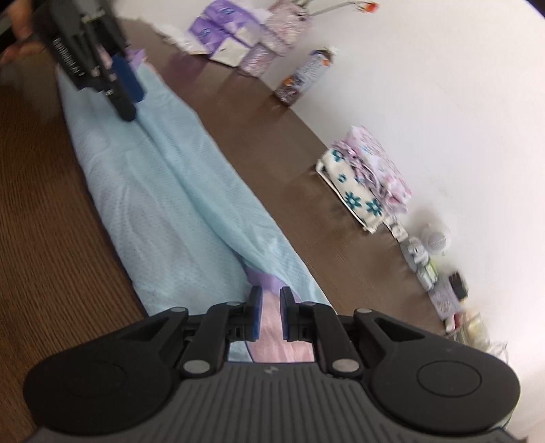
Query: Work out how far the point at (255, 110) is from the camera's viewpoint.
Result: 436mm
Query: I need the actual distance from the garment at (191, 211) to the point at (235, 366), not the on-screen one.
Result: 144mm
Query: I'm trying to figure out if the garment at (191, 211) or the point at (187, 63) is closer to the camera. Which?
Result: The garment at (191, 211)
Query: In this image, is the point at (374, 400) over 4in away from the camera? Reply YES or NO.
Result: NO
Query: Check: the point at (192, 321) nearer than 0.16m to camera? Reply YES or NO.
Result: YES
